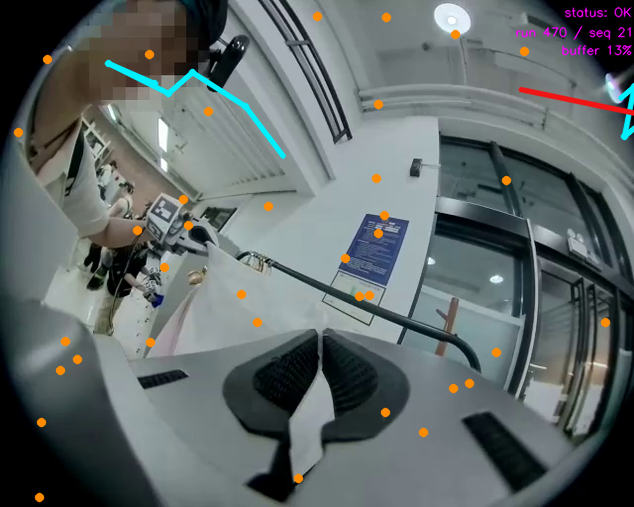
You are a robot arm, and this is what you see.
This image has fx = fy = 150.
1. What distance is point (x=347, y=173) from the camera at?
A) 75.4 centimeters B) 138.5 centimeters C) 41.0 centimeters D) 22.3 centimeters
B)
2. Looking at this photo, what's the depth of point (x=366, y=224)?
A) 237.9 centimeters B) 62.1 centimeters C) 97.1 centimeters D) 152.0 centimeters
C)
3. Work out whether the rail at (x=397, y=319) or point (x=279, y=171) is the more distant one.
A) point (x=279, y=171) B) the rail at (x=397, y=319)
A)
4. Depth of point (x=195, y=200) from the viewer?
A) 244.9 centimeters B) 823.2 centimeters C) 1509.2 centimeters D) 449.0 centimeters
D)
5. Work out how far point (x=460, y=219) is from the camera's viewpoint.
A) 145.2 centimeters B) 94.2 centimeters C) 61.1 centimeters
B)
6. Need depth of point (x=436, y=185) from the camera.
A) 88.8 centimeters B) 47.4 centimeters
A)
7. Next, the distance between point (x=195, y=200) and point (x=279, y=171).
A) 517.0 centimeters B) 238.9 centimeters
A)
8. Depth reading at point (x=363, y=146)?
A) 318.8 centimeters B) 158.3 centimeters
B)
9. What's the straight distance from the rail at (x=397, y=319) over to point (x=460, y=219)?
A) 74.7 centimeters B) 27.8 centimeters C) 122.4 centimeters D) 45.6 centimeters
C)
